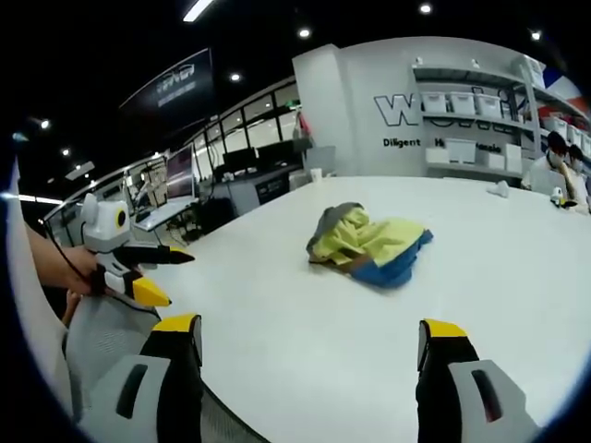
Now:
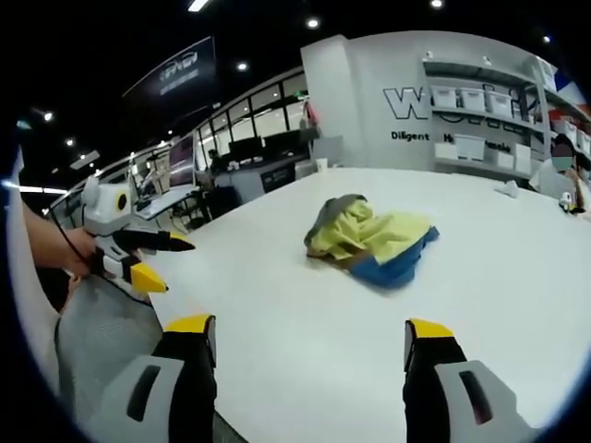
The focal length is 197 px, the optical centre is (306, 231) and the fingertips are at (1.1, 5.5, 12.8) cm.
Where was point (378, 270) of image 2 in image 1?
[378, 272]
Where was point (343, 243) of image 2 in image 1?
[343, 248]
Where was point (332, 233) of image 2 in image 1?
[332, 240]
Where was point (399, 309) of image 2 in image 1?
[399, 309]
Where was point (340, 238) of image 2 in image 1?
[340, 244]
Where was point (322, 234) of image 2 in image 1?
[323, 242]
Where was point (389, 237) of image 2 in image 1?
[385, 241]
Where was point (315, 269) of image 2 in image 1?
[317, 274]
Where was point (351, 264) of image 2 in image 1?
[351, 268]
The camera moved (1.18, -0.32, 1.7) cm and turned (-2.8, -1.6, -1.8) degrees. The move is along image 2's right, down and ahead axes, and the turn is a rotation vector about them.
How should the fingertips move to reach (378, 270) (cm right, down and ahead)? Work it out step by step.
Match in image 1: (378, 272)
Lens distortion: small
With the camera's turn undone = (378, 272) rotated by (2.8, 1.6, 1.8) degrees = (382, 265)
Shift in y = 265 − 270 = -5 px, too small to triangulate
Depth ≈ 28.0 cm
Right of the camera ≈ 11.0 cm
Down from the camera ≈ 6.0 cm
Offset = (right, down, depth) − fingertips = (11.0, 6.0, 28.0) − (1.1, 5.5, 12.8) = (9.9, 0.5, 15.2) cm
Is that point where the fingertips would close? no
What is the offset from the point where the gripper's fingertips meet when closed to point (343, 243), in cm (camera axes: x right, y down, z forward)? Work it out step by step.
Match in image 1: (343, 248)
Lens distortion: small
With the camera's turn undone = (343, 248) rotated by (2.8, 1.6, 1.8) degrees = (348, 240)
Shift in x = 348 − 343 = 5 px, too small to triangulate
Depth ≈ 37.0 cm
Right of the camera ≈ 7.2 cm
Down from the camera ≈ 2.3 cm
Offset = (right, down, depth) − fingertips = (7.2, 2.3, 37.0) − (1.1, 5.5, 12.8) = (6.1, -3.2, 24.2) cm
Is that point where the fingertips would close? no
